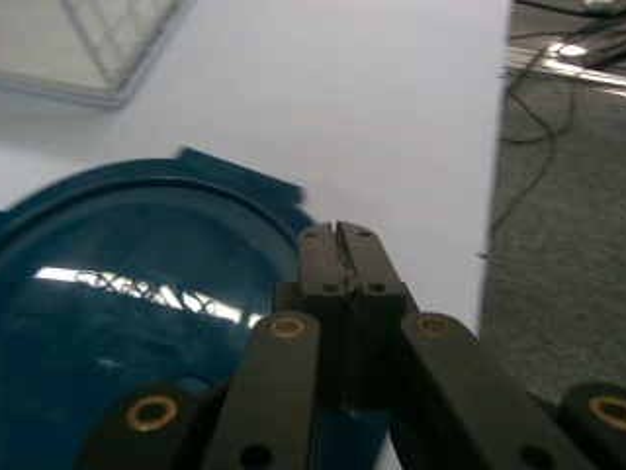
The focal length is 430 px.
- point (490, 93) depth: 0.264 m
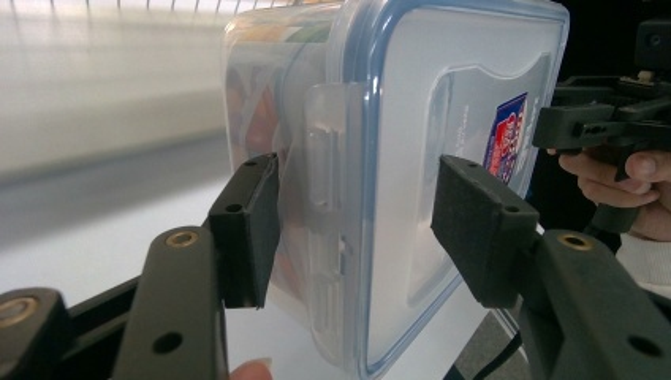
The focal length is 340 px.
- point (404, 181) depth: 0.115 m
